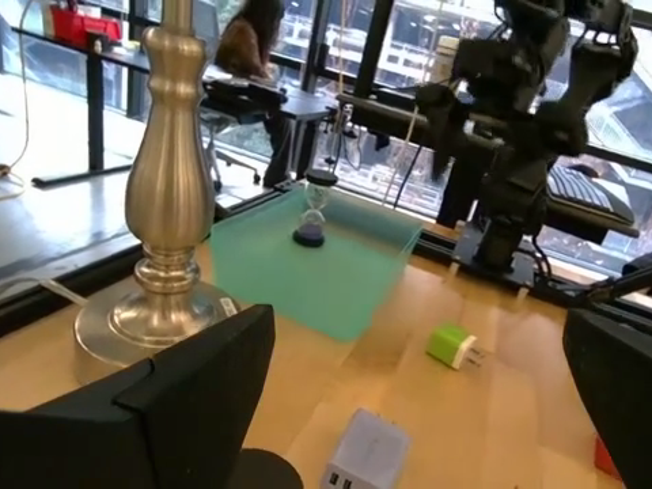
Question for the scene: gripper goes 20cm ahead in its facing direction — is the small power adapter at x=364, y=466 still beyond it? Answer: No.
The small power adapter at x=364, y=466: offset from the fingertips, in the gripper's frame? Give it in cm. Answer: It's 1.8cm to the left, 17.6cm down and 12.4cm forward in the gripper's frame.
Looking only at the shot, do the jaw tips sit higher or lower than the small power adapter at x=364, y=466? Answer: In the shot, the jaw tips appear higher than the small power adapter at x=364, y=466.
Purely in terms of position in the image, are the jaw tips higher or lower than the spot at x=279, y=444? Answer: In the image, the jaw tips appear higher than the spot at x=279, y=444.
